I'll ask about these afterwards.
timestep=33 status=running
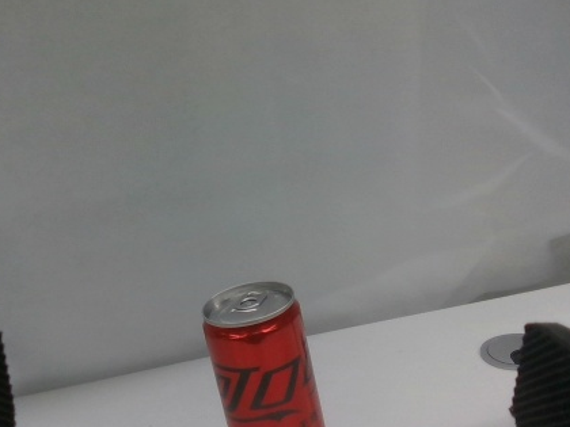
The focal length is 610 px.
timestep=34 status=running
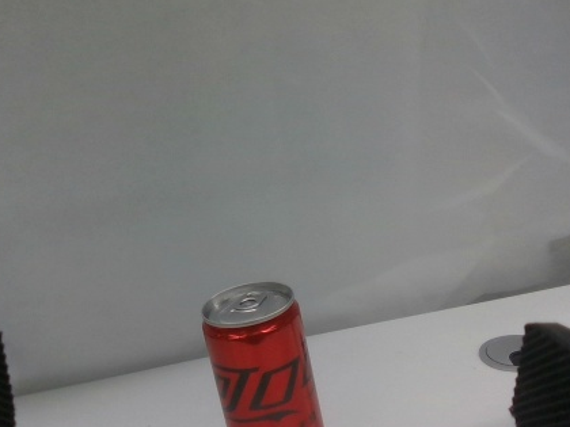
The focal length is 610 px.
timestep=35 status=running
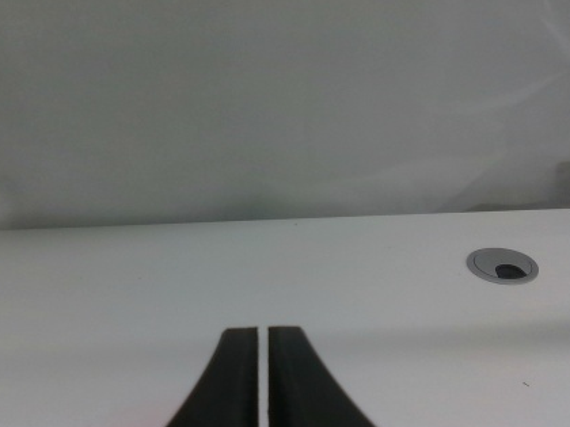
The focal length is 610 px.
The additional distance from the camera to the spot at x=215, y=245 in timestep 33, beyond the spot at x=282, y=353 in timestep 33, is 0.282 meters.
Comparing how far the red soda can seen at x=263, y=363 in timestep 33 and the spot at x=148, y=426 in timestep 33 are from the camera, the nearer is the red soda can seen at x=263, y=363 in timestep 33.
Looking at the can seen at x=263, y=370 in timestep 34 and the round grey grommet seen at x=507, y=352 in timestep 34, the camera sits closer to the can.
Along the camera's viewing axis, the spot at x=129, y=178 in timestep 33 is 0.559 meters out.
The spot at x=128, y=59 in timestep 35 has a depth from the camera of 0.535 meters.
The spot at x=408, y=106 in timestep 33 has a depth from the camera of 0.585 meters.
